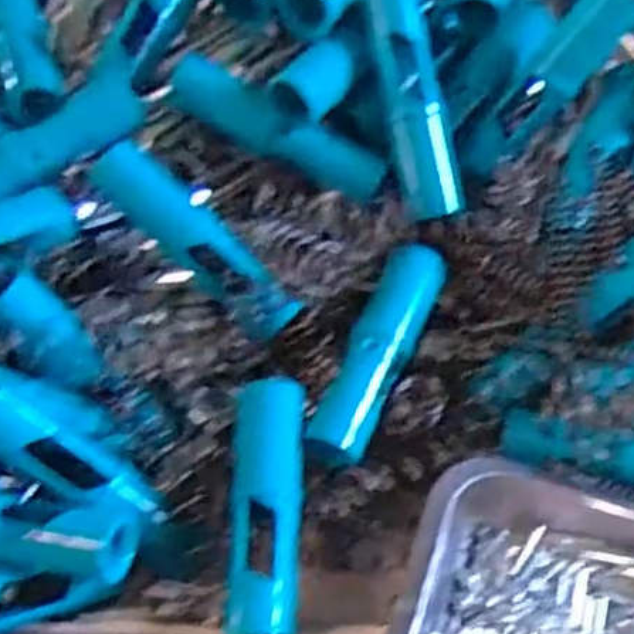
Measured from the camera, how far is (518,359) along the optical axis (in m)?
0.486

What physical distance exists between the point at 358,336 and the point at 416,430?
0.055m

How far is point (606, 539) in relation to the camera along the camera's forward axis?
41.9cm

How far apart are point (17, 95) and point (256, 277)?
0.527ft

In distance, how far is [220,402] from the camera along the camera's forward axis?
0.514 m

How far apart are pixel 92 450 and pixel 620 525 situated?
242 millimetres

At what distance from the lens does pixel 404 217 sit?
1.671 ft

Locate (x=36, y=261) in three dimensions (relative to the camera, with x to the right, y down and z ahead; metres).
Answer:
(-0.129, -0.024, 0.470)

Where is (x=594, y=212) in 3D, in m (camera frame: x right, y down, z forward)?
(0.147, -0.055, 0.493)

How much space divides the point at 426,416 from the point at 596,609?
125mm

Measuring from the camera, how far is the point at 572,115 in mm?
557

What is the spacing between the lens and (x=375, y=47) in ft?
1.695

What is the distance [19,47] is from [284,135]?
0.499 feet

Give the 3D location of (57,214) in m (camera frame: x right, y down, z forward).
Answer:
(-0.124, -0.048, 0.492)

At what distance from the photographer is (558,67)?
51.4 cm

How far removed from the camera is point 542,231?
489 mm

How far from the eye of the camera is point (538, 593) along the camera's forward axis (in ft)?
1.333
